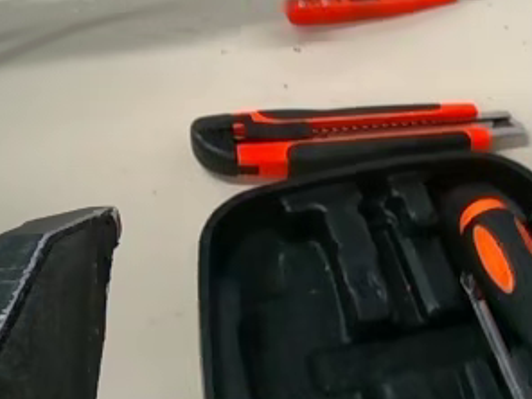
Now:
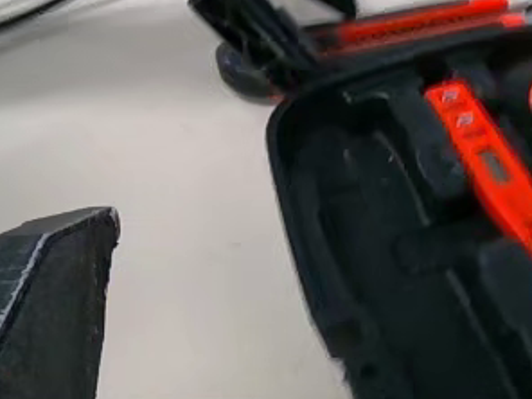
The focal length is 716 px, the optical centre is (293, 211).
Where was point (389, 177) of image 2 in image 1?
[317, 287]
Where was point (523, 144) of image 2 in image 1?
[449, 273]
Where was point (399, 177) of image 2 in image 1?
[328, 289]
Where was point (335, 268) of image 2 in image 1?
[244, 382]
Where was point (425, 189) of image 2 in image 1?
[347, 307]
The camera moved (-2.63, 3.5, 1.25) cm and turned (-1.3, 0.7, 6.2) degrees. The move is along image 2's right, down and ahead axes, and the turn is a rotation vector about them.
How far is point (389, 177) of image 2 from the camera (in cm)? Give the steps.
Match in image 1: (317, 287)
Lens distortion: small
Corrected for the turn = (317, 287) rotated by (1.3, -0.7, -6.2) degrees = (315, 268)
Parallax in y = 268 − 177 = 91 px
Pixels from centre = 268 − 211 = 57 px
Depth = (focal length × move down − pixels from centre × move ahead) / parallax = (716 × 3.5 − 57 × 1.25) / 91 = (2506 − 71.25) / 91 = 2434.75 / 91 = 26.8 cm
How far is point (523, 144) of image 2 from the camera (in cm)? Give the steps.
Match in image 1: (449, 273)
Lens distortion: small
Corrected for the turn = (449, 273) rotated by (1.3, -0.7, -6.2) degrees = (445, 240)
Parallax in y = 240 − 144 = 96 px
Pixels from centre = 240 − 211 = 29 px
Depth = (focal length × move down − pixels from centre × move ahead) / parallax = (716 × 3.5 − 29 × 1.25) / 96 = (2506 − 36.25) / 96 = 2469.75 / 96 = 25.7 cm
